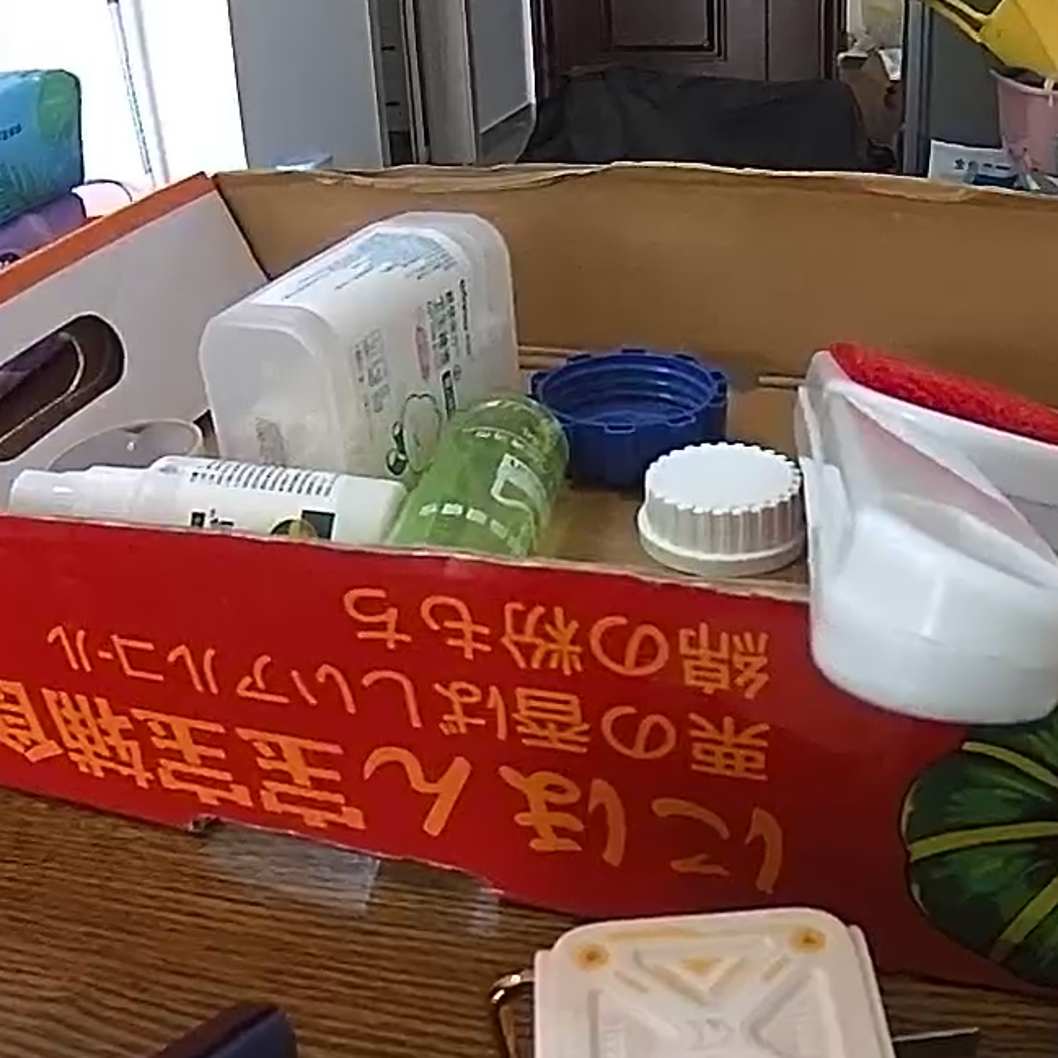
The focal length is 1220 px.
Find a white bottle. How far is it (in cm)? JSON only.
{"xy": [364, 352], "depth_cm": 26.1}
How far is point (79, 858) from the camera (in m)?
0.21
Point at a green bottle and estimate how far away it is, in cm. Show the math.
Position in the image: (486, 475)
Opposite edges: (428, 459), (553, 503)
Size in pixels = √((553 - 428)² + (503 - 459)²) = 133 px
True size ≈ 2.9 cm
Depth = focal length · true size / size in pixels = 1220 · 2.9 / 133 = 26.6 cm
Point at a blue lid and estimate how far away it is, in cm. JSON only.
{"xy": [625, 409], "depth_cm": 32.6}
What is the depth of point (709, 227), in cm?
33.8
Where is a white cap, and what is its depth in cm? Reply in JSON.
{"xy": [719, 507], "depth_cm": 27.0}
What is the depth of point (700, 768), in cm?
16.5
